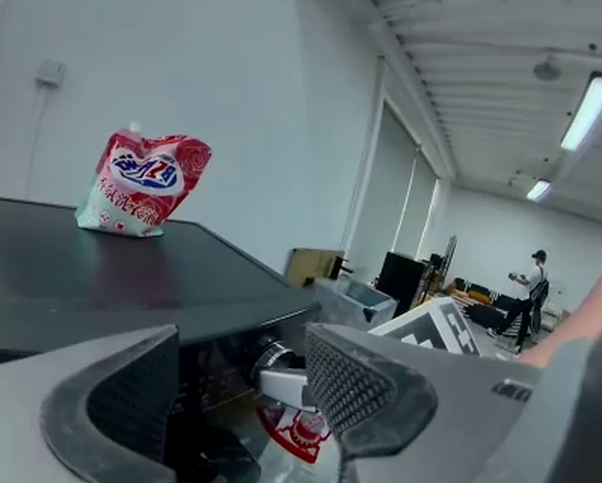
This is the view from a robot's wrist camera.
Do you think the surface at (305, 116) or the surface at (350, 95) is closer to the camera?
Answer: the surface at (305, 116)
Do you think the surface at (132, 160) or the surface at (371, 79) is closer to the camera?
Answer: the surface at (132, 160)
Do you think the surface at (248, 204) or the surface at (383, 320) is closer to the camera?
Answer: the surface at (248, 204)
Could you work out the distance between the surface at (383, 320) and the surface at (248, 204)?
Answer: about 1.241 m
